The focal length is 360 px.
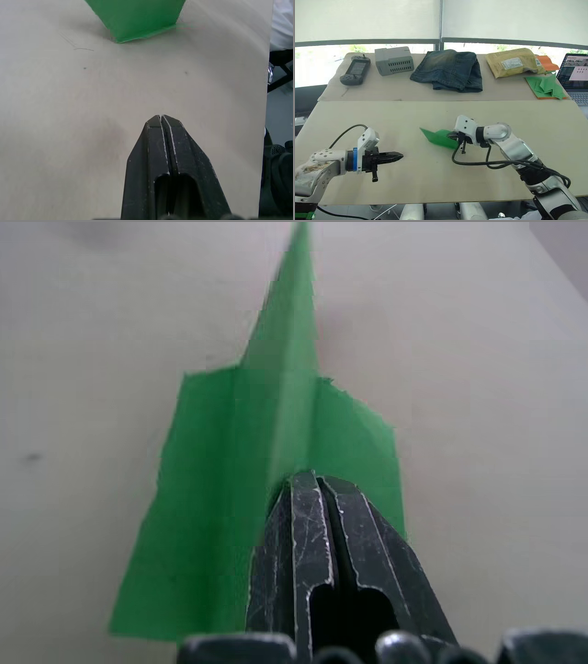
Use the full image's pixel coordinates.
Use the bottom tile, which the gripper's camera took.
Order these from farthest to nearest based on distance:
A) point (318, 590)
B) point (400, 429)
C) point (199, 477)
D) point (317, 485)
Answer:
point (400, 429) → point (199, 477) → point (317, 485) → point (318, 590)

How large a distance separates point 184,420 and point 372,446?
0.229 ft

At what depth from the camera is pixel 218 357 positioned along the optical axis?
0.153 metres

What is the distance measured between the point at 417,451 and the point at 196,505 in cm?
8.9

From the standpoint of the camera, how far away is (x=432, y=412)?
0.158 m

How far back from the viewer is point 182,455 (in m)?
0.127

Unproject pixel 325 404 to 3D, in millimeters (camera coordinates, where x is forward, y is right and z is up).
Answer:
(136, 12, 13)

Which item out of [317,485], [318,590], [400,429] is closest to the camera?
[318,590]

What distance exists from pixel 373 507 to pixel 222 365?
0.101 metres

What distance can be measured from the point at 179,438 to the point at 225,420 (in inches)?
0.70

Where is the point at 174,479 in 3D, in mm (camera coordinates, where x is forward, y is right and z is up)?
(122, -41, -13)

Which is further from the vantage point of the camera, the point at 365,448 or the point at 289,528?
the point at 365,448

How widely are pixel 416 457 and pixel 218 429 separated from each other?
7.9cm

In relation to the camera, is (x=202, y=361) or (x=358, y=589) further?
(x=202, y=361)

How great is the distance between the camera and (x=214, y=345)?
0.156m

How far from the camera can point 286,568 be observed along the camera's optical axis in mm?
60

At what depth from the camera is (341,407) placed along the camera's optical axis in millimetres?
136

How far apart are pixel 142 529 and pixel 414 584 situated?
3.44 inches

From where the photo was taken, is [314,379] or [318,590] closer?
[318,590]

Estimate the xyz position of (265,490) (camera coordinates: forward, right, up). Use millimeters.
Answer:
(103, -9, -14)

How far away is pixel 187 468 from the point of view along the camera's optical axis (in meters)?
0.124

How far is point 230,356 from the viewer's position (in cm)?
15.4

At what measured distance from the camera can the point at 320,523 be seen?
0.068m
